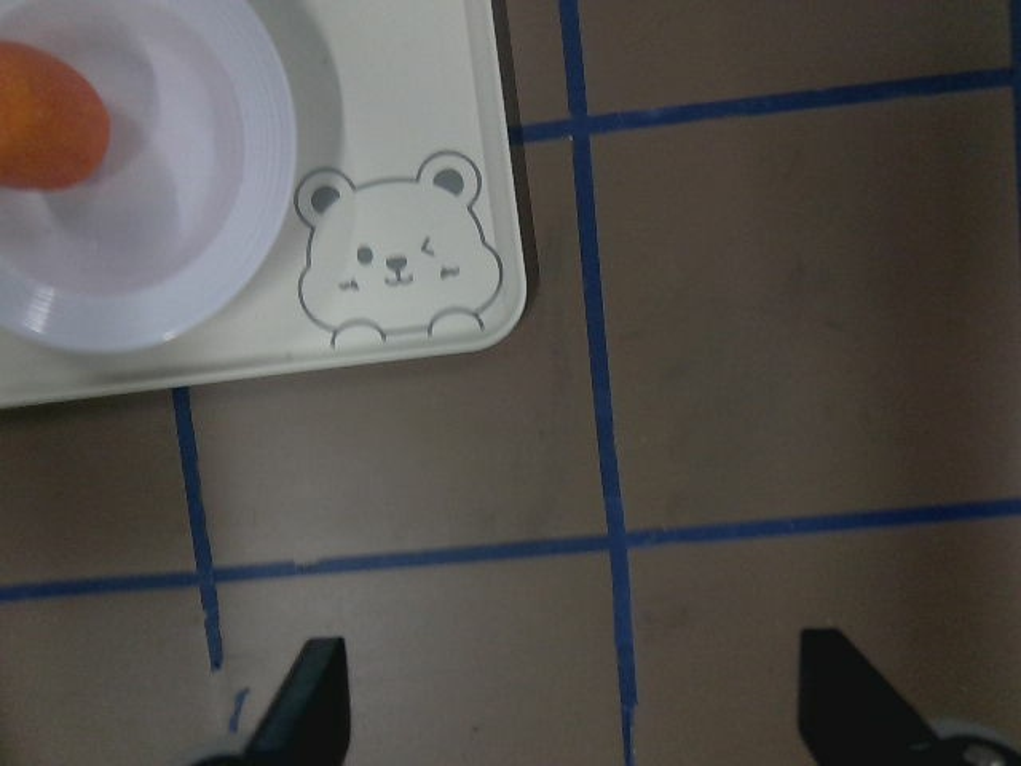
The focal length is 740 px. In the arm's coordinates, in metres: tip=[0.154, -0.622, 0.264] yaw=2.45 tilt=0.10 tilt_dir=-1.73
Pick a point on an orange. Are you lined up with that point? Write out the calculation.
Orange: pixel (55, 118)
Where the gripper would land: (559, 470)
Error right in the picture ≈ -0.244 m
Error up in the picture ≈ 0.188 m
Picture right, in the arm's axes = (cos(yaw), sin(yaw)) = (cos(2.45), sin(2.45)) = (-0.770, 0.638)
Picture up, in the arm's axes = (-sin(yaw), cos(yaw)) = (-0.638, -0.770)
Move = error right × picture right + error up × picture up = -0.244 × (-0.770, 0.638) + 0.188 × (-0.638, -0.770) = (0.068, -0.300) m
Target = tip + move = (0.154, -0.622) + (0.068, -0.300) = (0.222, -0.922) m
Length of the move = √(0.068² + (-0.300)²) = 0.308 m
Lined up (within 0.02 m)? 0.308 ≥ 0.02, so no
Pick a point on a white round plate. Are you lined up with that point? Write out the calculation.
White round plate: pixel (115, 262)
Where the gripper would land: (559, 470)
Error right in the picture ≈ -0.249 m
Error up in the picture ≈ 0.125 m
Picture right, in the arm's axes = (cos(yaw), sin(yaw)) = (cos(2.45), sin(2.45)) = (-0.770, 0.638)
Picture up, in the arm's axes = (-sin(yaw), cos(yaw)) = (-0.638, -0.770)
Move = error right × picture right + error up × picture up = -0.249 × (-0.770, 0.638) + 0.125 × (-0.638, -0.770) = (0.112, -0.255) m
Target = tip + move = (0.154, -0.622) + (0.112, -0.255) = (0.266, -0.877) m
Length of the move = √(0.112² + (-0.255)²) = 0.279 m
Lined up (within 0.02 m)? 0.279 ≥ 0.02, so no
